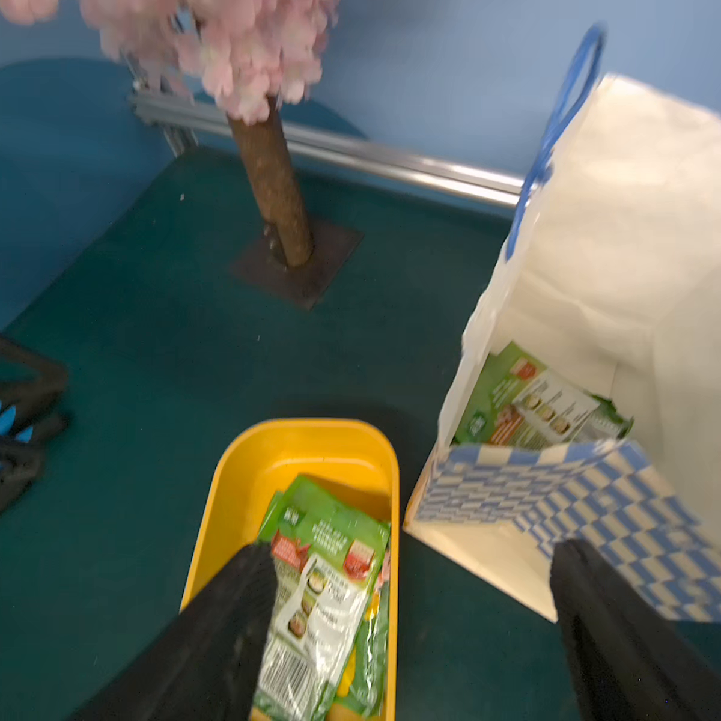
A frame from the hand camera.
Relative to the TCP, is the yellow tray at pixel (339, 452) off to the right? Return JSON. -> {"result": false}
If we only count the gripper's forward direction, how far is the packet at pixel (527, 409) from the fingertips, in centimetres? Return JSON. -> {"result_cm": 28.5}
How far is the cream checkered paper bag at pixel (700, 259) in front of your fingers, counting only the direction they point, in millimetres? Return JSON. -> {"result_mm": 271}
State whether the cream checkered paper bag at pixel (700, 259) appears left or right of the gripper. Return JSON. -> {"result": "right"}
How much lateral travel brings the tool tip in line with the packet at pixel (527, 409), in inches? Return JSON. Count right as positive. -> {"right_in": 4.9}
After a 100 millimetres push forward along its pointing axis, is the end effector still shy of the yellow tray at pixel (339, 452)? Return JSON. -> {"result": true}
